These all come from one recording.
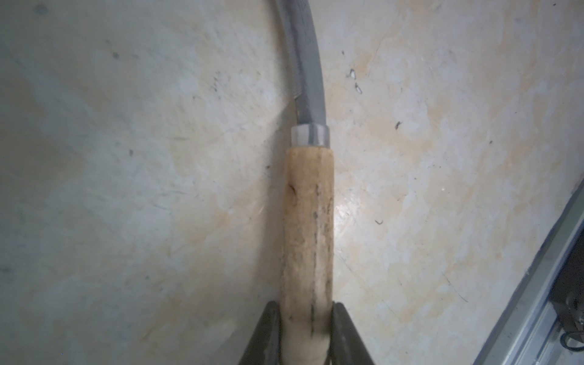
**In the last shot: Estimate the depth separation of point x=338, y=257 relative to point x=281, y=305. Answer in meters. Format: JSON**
{"result_m": 0.023}

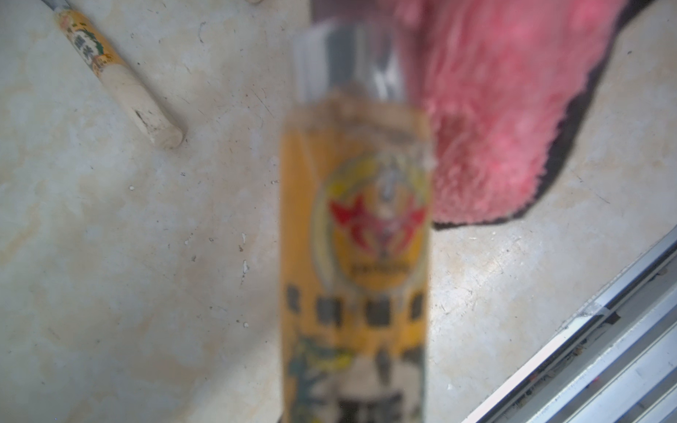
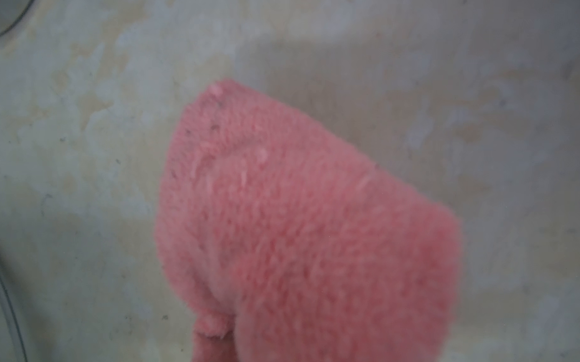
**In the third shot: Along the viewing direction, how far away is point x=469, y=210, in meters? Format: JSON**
{"result_m": 0.078}

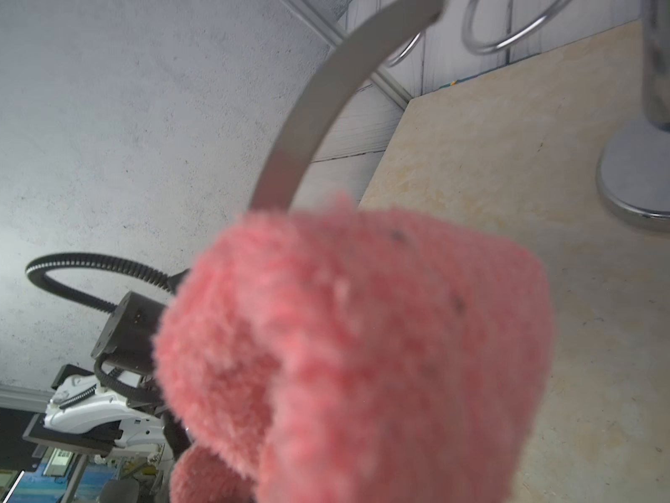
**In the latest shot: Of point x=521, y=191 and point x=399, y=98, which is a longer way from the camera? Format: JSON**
{"result": "point x=399, y=98"}

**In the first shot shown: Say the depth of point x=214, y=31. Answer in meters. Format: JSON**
{"result_m": 0.076}

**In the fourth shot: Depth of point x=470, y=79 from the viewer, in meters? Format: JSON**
{"result_m": 0.608}

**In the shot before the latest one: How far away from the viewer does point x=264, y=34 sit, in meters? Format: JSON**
{"result_m": 0.087}

